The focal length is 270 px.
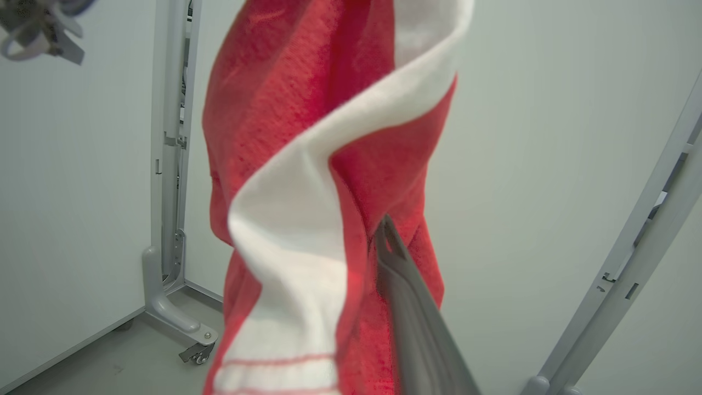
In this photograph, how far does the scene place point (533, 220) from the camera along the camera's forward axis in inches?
20.12

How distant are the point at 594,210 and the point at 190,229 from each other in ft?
3.13

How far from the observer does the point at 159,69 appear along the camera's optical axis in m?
0.54

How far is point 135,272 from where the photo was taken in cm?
63.0

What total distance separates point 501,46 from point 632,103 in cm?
23.5

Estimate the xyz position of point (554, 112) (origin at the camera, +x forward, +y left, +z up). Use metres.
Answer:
(0.457, -0.356, 0.148)

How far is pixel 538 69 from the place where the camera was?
0.45m

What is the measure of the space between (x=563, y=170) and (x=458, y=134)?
0.20m

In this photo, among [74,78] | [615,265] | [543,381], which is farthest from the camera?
[543,381]

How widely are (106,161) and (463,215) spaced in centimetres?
70.7

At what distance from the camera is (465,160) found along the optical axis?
0.52 metres

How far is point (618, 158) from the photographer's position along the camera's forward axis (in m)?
0.45

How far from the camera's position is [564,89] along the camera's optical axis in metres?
0.44

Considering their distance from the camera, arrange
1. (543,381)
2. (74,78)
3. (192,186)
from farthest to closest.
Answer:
(192,186) → (543,381) → (74,78)

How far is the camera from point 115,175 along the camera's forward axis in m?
0.52

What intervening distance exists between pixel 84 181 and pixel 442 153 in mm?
673

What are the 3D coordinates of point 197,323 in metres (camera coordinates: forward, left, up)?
(0.674, 0.386, -0.322)

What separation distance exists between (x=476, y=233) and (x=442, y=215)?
3.05 inches

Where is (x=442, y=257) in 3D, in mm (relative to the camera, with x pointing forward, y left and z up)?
(574, -198, -128)

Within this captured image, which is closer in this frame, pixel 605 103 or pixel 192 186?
pixel 605 103

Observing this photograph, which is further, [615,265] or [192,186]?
[192,186]

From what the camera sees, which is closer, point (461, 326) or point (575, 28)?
point (575, 28)

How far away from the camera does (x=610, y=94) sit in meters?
0.43
